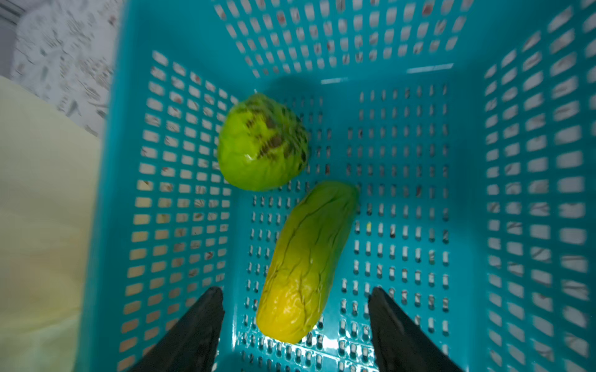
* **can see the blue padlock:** No
